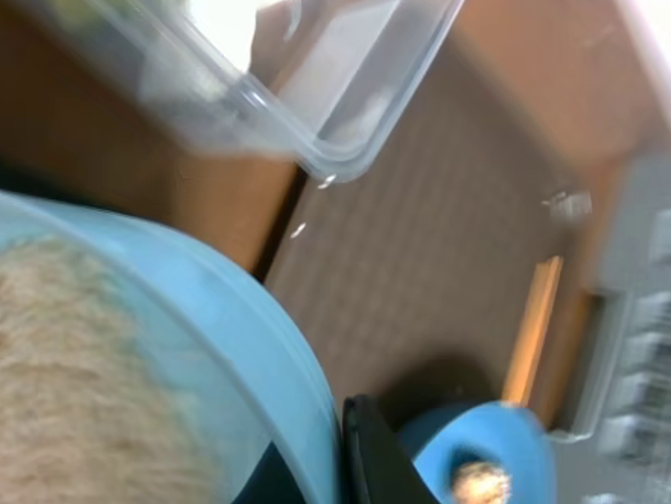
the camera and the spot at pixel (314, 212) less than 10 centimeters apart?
no
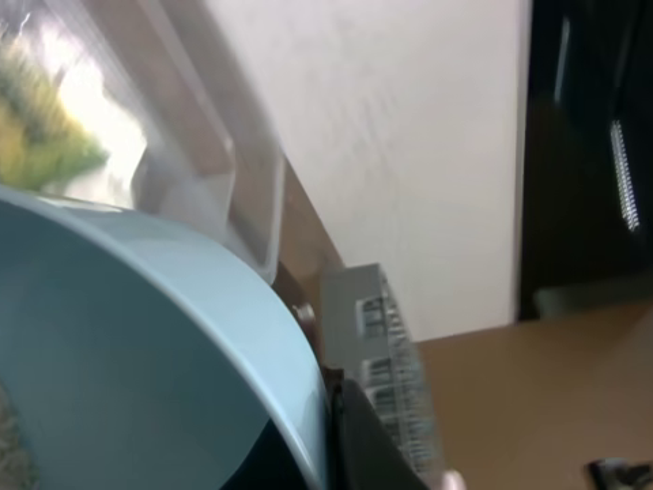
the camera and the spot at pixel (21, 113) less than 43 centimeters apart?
yes
